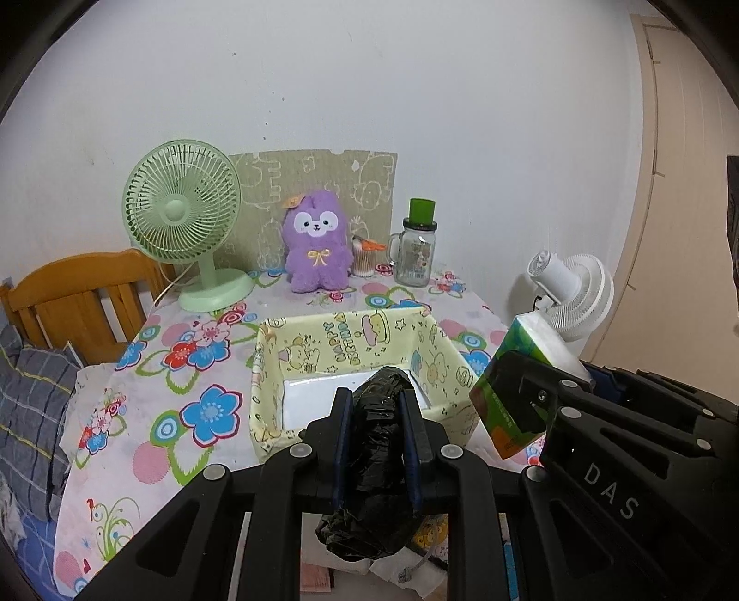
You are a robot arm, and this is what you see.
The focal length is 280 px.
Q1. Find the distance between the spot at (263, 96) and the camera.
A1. Close to 17.0in.

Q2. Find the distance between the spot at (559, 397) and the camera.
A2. Close to 3.2in.

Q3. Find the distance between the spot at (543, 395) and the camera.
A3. Close to 4.0in.

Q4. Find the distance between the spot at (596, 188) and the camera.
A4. Close to 28.1in.

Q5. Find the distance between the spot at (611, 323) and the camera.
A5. Close to 36.9in.

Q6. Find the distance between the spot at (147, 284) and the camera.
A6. Close to 22.5in.

